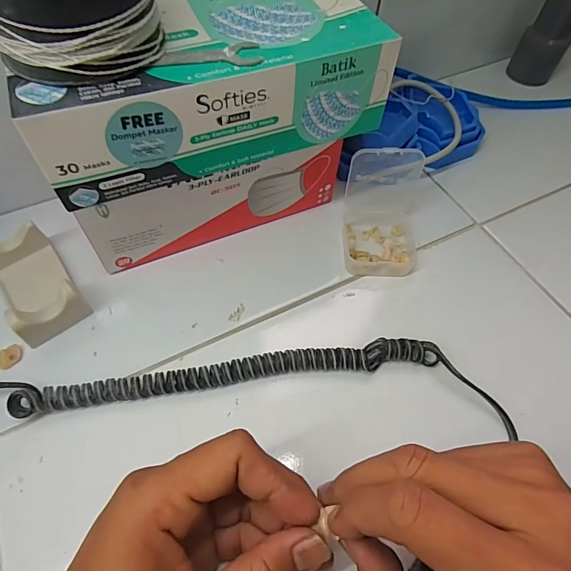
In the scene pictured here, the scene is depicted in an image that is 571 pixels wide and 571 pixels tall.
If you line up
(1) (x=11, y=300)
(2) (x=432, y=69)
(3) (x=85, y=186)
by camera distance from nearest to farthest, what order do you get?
(3) (x=85, y=186) → (1) (x=11, y=300) → (2) (x=432, y=69)

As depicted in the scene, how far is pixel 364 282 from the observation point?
323 mm

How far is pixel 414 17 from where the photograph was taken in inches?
18.76

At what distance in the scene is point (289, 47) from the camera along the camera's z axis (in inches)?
8.99

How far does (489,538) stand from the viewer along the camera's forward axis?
0.459ft

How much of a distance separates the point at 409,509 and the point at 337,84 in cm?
22.1

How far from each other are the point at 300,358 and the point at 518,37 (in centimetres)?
45.3

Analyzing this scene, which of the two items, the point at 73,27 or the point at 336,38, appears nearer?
the point at 73,27

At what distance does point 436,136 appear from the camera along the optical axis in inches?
14.51

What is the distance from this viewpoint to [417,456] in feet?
0.570

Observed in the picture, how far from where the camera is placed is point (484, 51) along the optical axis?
47.7cm

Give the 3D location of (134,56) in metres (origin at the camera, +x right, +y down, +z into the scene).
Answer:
(-0.077, -0.117, 0.204)

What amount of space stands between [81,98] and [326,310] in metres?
0.204

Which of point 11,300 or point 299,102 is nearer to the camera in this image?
point 299,102

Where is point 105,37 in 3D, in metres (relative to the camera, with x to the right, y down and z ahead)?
(-0.084, -0.116, 0.188)

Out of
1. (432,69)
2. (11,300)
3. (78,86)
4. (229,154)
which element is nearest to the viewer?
(78,86)

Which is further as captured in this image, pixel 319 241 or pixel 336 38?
pixel 319 241

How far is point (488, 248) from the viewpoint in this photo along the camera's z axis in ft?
1.128

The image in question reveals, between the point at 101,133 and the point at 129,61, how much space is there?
0.039 metres

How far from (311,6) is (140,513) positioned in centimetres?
29.5

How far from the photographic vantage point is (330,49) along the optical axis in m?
0.227

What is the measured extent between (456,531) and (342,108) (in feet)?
0.750

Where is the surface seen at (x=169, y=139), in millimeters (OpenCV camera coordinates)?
(-64, -80, 221)
